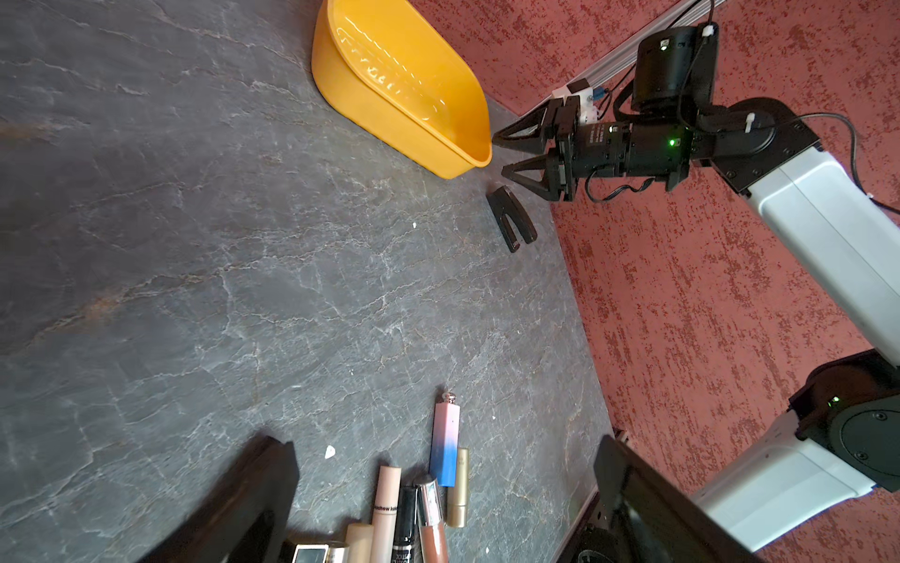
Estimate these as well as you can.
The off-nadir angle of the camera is 50°.
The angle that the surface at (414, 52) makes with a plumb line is 7°.
